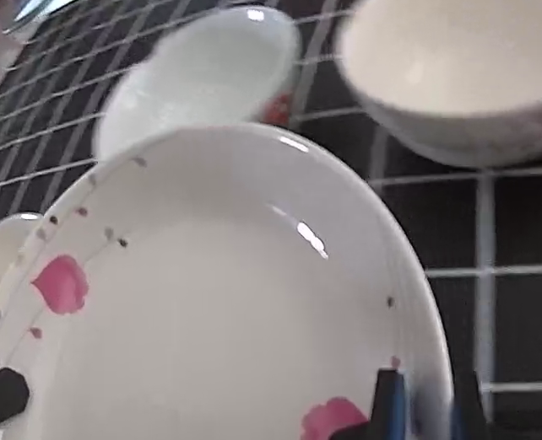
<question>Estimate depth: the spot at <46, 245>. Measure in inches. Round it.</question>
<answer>8 in.</answer>
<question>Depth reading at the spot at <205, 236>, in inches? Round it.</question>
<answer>7 in.</answer>
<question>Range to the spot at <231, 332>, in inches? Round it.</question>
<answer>7 in.</answer>
